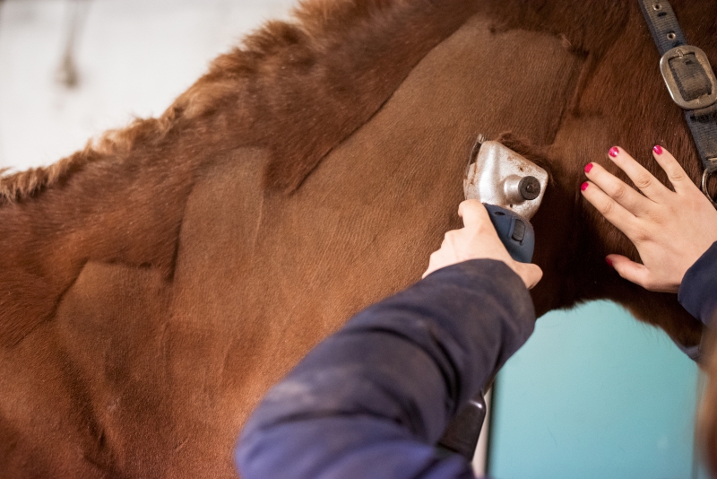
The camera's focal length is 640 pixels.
Query: Find the depth of the metal clipper head at [505, 179]. Give it in inches. A rough figure will do. Number only.
Result: 23
Query: depth from camera for the clipper at [513, 230]
Give it in inches. A rough figure will do. Number only.
Result: 22
Query: So how far away from us is the point at [511, 86] in this picture in inches? A rough figure will do. Number only.
Result: 25
Query: I'd like the distance from the camera to the point at [360, 241]. Give it in inches. A rough figure will do. Number only.
Result: 25
Query: Along the viewing direction, how far away is the point at [70, 177] in inches? A rough figure will do. Number only.
Result: 25
Query: What's the z-distance of the point at [412, 152] from the camera in inches? A rough figure will do. Number only.
Result: 25
